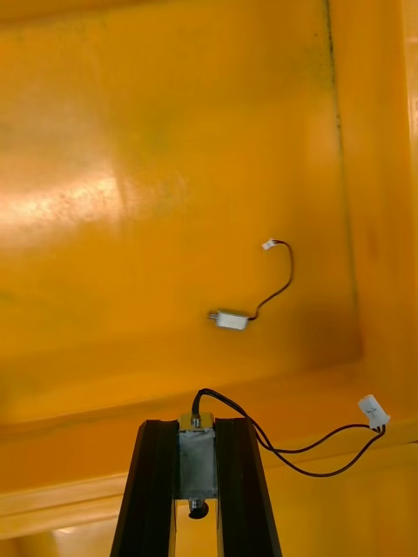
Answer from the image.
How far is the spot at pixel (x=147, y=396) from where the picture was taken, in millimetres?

260

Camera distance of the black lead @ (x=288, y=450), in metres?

0.200

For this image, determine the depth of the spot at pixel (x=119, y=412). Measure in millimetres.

257

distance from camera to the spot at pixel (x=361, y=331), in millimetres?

256

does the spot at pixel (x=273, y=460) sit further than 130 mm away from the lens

yes

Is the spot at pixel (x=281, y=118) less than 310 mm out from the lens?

yes

